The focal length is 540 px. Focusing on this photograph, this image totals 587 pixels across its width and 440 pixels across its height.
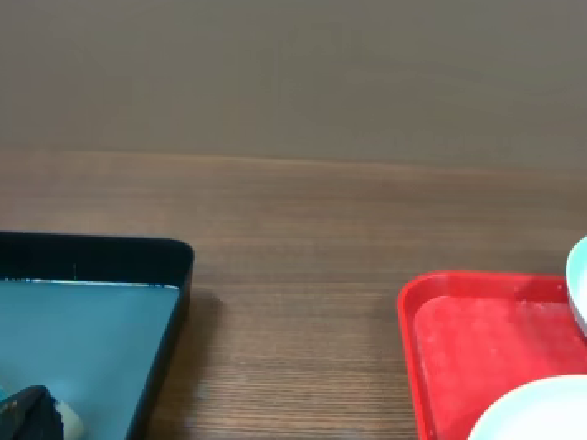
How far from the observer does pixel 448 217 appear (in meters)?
0.507

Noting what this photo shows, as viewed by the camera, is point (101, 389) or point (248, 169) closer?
point (101, 389)

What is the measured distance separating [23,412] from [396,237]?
40.7 centimetres

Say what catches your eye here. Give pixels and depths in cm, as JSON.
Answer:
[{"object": "tray", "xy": [437, 359], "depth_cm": 33.8}]

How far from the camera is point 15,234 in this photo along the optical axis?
15.37 inches

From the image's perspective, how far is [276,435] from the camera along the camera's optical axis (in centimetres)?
29.0

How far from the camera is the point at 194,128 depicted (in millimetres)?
606

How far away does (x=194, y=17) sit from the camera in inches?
21.51

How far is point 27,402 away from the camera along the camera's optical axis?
3.52 inches

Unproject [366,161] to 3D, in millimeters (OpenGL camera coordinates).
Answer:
(84, 67, -614)

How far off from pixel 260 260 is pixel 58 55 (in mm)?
328

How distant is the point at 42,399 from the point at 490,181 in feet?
1.830

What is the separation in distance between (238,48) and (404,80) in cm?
17.6

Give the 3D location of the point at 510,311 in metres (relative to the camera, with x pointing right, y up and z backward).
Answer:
(0.158, -0.067, -0.379)

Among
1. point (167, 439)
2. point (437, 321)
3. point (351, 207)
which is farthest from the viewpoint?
point (351, 207)

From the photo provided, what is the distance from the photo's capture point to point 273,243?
1.507 feet

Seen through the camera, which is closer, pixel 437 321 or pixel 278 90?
pixel 437 321

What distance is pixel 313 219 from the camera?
0.498 meters
